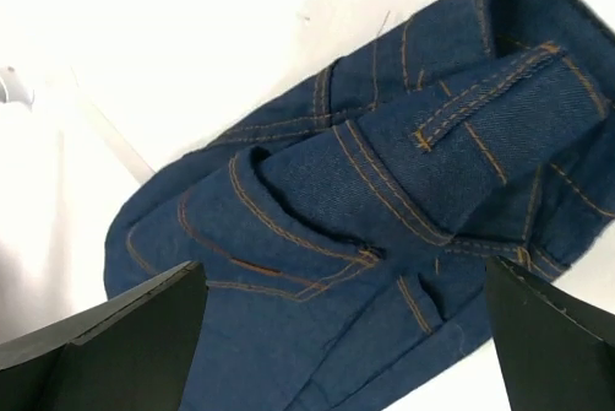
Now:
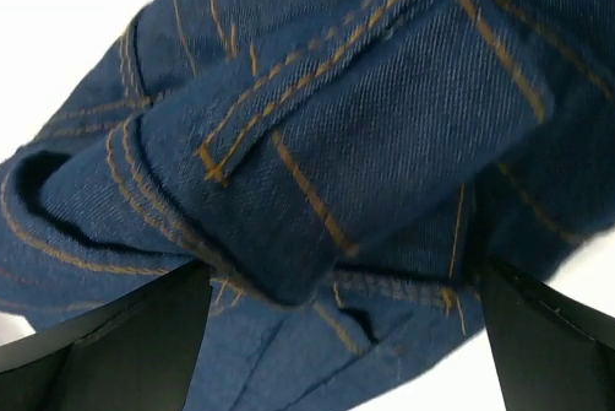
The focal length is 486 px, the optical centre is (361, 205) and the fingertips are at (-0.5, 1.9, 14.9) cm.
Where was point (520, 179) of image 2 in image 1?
[572, 178]
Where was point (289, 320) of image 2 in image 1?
[374, 303]
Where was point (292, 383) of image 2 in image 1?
[357, 371]
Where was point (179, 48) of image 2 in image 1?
[368, 82]
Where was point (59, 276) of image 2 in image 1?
[242, 236]
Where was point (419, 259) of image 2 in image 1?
[505, 227]
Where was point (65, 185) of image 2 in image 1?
[293, 162]
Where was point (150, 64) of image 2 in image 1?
[339, 92]
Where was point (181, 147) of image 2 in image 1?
[397, 134]
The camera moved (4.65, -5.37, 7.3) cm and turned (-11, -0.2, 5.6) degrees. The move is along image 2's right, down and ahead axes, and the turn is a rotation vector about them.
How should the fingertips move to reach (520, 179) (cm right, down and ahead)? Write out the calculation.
Same point in image 1: (572, 178)
Lens distortion: small
With the camera's turn undone = (572, 178) rotated by (11, 0.2, -5.6) degrees = (573, 61)
Parallax in y = 61 − 179 = -118 px
Pixels from centre = 61 − 205 = -144 px
Depth = (focal length × move down − pixels from centre × move ahead) / parallax = (486 × (-5.37) − (-144) × 7.3) / (-118) = (-2609.82 − (-1051.2)) / (-118) = -1558.62 / (-118) = 13.2 cm
Right of the camera = (x − centre x) × depth / focal length = (520 − 361) × 13.2 / 486 = 4.3 cm
Down from the camera = (y − centre y) × depth / focal length = (179 − 205) × 13.2 / 486 = -0.7 cm
From the fingertips = (right, down, depth) − fingertips = (4.3, -0.7, 13.2) − (-0.5, 1.9, 14.9) = (4.8, -2.6, -1.7) cm
Between the fingers? no
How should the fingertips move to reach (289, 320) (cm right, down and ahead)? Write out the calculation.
Same point in image 1: (374, 303)
Lens distortion: small
With the camera's turn undone = (374, 303) rotated by (11, 0.2, -5.6) degrees = (380, 207)
Parallax in y = 207 − 320 = -113 px
Pixels from centre = 207 − 205 = 2 px
Depth = (focal length × move down − pixels from centre × move ahead) / parallax = (486 × (-5.37) − 2 × 7.3) / (-113) = (-2609.82 − 14.6) / (-113) = -2624.42 / (-113) = 23.2 cm
Right of the camera = (x − centre x) × depth / focal length = (289 − 361) × 23.2 / 486 = -3.4 cm
Down from the camera = (y − centre y) × depth / focal length = (320 − 205) × 23.2 / 486 = 5.5 cm
From the fingertips = (right, down, depth) − fingertips = (-3.4, 5.5, 23.2) − (-0.5, 1.9, 14.9) = (-2.9, 3.6, 8.3) cm
Between the fingers? no
